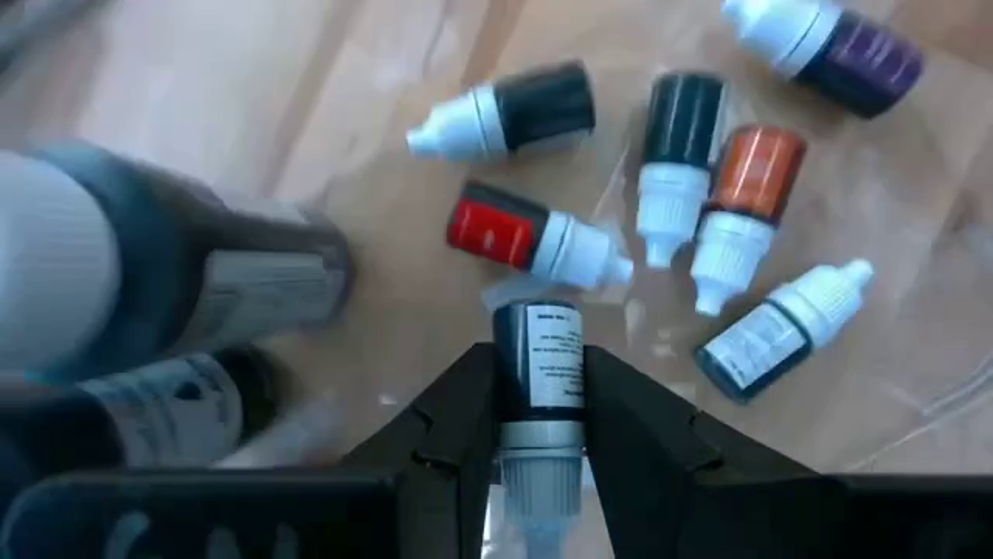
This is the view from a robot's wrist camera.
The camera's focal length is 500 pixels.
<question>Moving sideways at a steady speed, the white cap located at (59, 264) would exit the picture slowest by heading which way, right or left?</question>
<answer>right</answer>
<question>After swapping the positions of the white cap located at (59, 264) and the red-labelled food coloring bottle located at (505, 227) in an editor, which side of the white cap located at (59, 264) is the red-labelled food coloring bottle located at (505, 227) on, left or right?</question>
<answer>left</answer>
